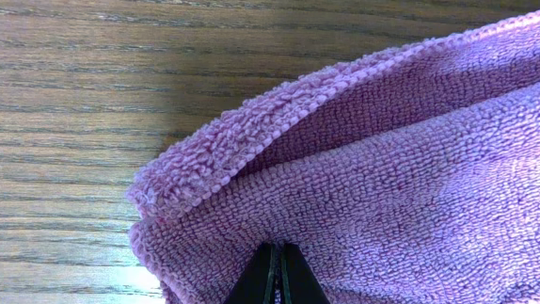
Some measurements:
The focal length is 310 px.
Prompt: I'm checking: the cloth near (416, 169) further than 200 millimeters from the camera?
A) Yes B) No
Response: B

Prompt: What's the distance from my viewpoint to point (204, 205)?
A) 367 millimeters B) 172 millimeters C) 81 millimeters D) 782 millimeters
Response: C

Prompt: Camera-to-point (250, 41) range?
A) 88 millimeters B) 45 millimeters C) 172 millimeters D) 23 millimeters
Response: A

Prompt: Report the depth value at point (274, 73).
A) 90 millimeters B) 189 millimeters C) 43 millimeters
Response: A

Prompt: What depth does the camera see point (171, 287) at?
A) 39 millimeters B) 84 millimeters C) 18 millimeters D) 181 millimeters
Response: B

